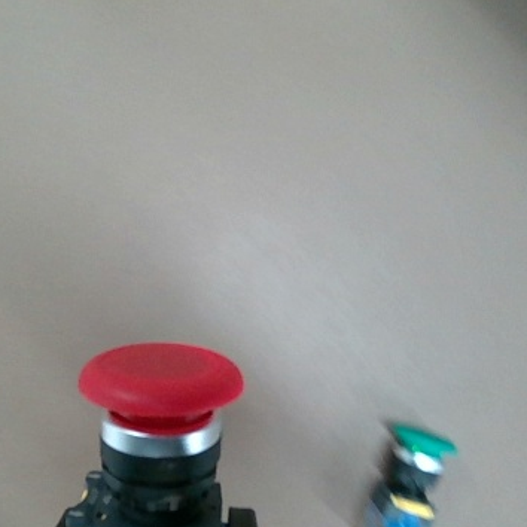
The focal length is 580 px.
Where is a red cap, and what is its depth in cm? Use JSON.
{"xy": [158, 387], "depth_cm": 12.8}
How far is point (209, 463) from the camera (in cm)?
13.6
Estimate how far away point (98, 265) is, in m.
0.377
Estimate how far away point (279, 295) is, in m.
0.370
